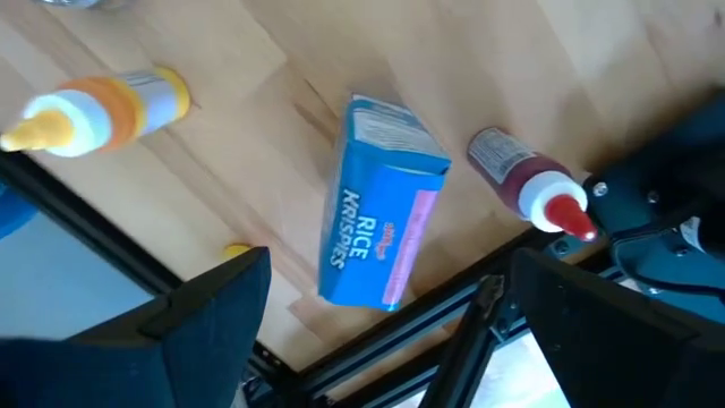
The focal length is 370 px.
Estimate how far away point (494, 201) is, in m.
0.279
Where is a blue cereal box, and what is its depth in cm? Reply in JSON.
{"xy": [393, 162], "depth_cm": 13.3}
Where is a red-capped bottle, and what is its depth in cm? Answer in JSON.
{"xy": [532, 183], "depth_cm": 18.1}
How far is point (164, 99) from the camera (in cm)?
21.1
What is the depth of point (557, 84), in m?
0.243
